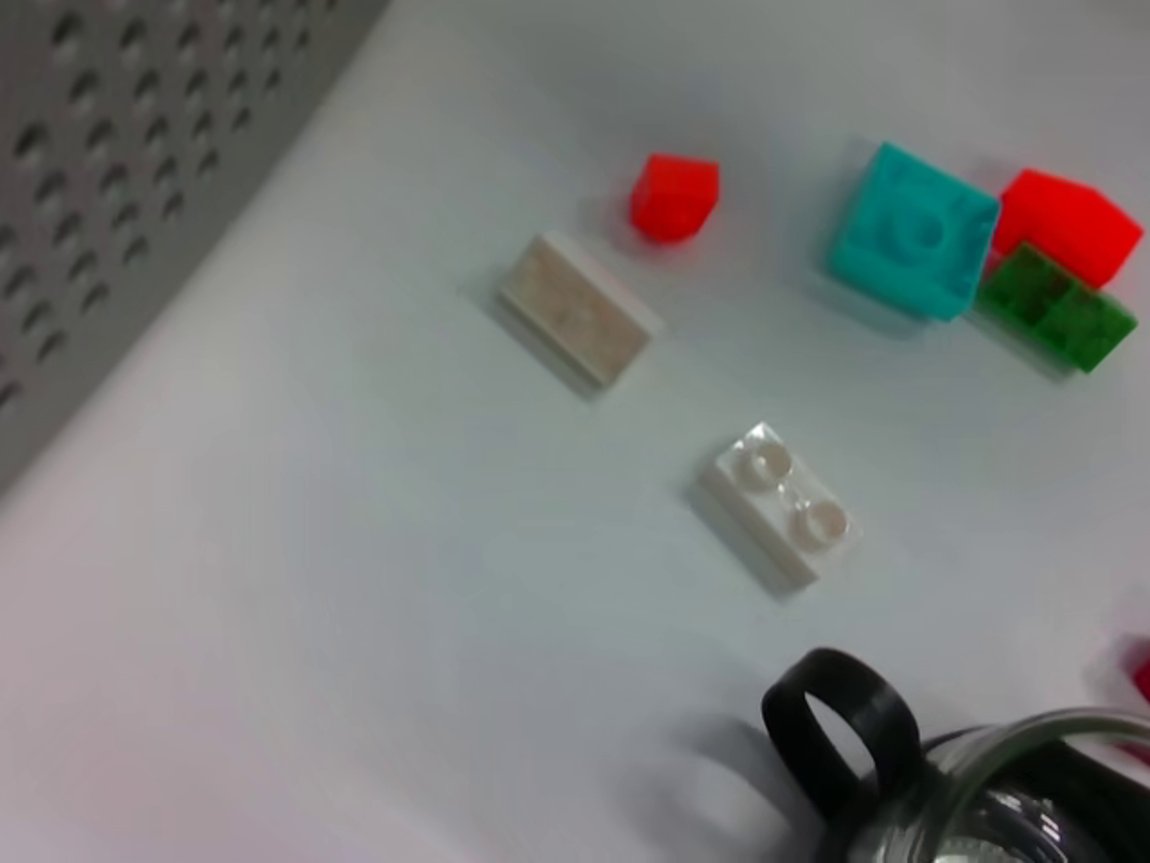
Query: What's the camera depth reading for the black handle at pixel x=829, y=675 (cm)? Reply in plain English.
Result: The black handle at pixel x=829, y=675 sits about 19 cm away.
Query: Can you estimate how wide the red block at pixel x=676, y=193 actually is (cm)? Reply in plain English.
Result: About 2 cm across.
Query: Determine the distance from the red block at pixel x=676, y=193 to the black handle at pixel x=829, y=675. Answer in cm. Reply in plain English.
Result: I'd say 11 cm.
